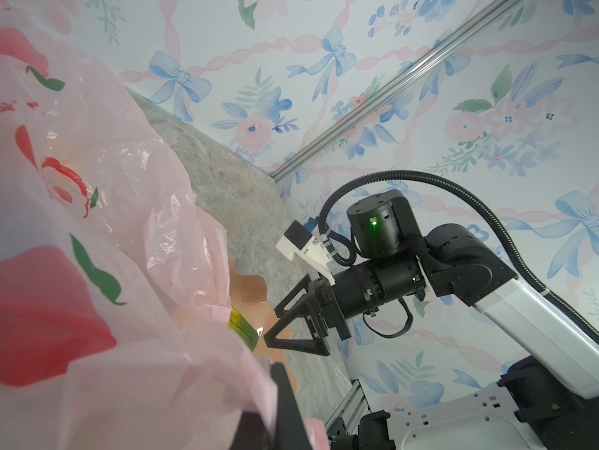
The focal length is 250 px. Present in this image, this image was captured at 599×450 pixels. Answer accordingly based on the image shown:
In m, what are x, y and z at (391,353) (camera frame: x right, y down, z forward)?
(0.264, 0.356, 0.766)

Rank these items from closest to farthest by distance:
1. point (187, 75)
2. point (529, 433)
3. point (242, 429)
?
1. point (242, 429)
2. point (529, 433)
3. point (187, 75)

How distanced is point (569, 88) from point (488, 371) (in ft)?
2.19

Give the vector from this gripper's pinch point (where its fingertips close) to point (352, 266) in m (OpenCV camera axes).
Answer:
(0.080, 0.000, 0.255)

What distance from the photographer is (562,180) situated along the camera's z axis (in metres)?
0.66

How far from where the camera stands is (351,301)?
0.33 meters

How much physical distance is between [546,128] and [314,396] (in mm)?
824

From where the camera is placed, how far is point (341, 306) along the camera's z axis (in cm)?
32.9

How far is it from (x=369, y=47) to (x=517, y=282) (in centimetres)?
65.8

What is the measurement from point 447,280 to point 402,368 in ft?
1.83

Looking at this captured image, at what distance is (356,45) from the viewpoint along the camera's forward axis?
69.4 cm

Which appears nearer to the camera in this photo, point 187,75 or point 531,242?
point 187,75

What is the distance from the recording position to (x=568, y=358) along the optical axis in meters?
0.30

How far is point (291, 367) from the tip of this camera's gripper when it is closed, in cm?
50.5

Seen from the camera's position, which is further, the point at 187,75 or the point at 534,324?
the point at 187,75

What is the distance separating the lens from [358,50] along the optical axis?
27.97 inches

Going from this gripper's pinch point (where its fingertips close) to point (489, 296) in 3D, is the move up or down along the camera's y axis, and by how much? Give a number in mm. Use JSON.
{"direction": "down", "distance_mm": 23}

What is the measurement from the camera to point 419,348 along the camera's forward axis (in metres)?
0.74

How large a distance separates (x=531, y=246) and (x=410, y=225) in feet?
1.83

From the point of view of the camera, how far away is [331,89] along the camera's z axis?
2.568 feet

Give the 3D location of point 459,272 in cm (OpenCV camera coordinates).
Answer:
(17.9, 5.1, 30.5)

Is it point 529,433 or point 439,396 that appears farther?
point 439,396

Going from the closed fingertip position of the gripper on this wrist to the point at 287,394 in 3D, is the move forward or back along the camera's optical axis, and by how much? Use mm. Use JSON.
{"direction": "back", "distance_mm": 19}

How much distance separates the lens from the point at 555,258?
644 mm

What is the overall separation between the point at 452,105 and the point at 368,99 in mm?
241

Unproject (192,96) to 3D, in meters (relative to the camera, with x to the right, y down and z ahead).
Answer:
(-0.267, -0.296, 0.604)

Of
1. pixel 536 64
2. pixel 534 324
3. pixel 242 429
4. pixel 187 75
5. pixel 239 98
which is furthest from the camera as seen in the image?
pixel 536 64
